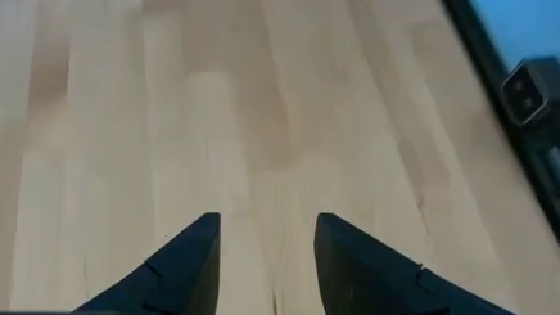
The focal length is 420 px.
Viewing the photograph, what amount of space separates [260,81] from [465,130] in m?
0.203

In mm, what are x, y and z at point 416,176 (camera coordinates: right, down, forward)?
(121, 17, 388)

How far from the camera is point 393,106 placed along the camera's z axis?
42.1cm

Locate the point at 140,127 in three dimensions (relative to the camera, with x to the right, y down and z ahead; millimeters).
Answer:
(-147, -31, 424)

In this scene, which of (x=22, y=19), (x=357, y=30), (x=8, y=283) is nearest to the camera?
(x=8, y=283)

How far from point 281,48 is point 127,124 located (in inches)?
7.32

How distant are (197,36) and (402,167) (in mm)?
266

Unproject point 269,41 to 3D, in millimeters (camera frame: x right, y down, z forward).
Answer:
(-13, -128, 464)

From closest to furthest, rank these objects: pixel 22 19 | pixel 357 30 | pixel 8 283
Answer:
pixel 8 283
pixel 357 30
pixel 22 19

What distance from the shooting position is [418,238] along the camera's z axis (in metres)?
0.365

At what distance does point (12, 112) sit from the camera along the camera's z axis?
0.442m

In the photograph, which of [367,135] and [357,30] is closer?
[367,135]

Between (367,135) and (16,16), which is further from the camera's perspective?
(16,16)

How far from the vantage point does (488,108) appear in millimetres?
415

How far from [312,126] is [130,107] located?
19.6 cm

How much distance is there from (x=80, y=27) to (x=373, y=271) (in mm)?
526

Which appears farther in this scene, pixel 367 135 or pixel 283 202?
pixel 367 135

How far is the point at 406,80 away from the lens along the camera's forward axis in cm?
43.3

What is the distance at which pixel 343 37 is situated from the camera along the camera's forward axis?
0.461 meters

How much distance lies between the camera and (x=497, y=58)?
0.434m

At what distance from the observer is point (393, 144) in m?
0.403

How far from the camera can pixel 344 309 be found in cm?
8.7

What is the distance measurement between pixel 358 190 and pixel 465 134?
0.114 metres
